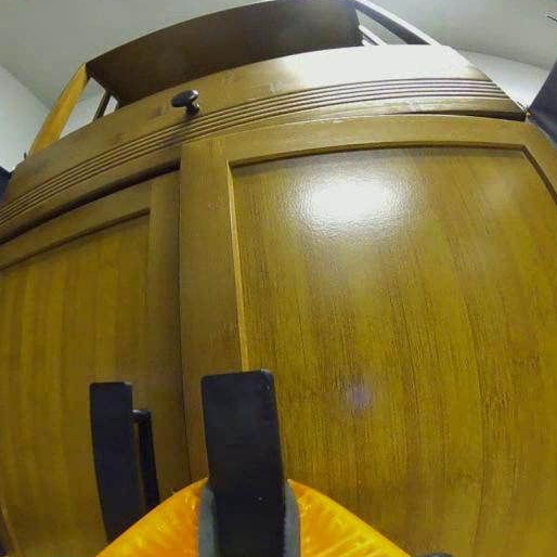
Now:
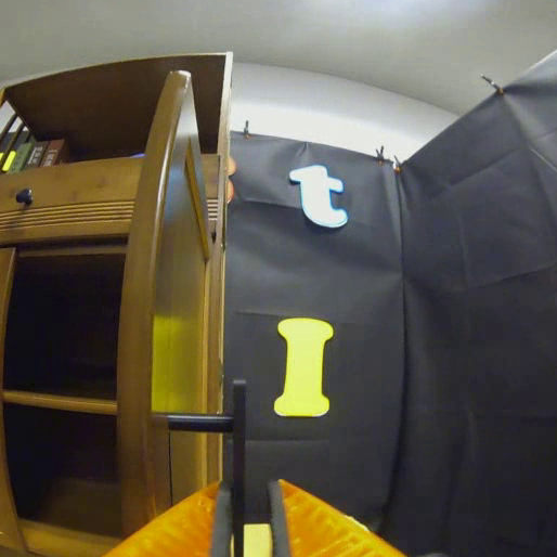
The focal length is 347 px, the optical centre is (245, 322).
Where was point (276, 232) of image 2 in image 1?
hidden
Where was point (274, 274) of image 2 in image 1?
hidden
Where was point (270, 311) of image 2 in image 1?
hidden
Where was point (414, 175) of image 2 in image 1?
[549, 116]
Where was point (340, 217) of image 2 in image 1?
hidden
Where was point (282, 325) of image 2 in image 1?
hidden
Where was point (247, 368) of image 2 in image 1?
hidden
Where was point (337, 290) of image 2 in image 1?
hidden
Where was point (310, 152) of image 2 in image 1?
hidden
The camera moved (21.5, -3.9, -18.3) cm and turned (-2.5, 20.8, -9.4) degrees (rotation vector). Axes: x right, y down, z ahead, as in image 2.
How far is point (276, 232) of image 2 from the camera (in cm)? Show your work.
In image 1: hidden, so can't triangulate
Depth by eye ≈ 107.5 cm
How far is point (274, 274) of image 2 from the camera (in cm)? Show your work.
In image 1: hidden, so can't triangulate
Depth by eye ≈ 105.1 cm
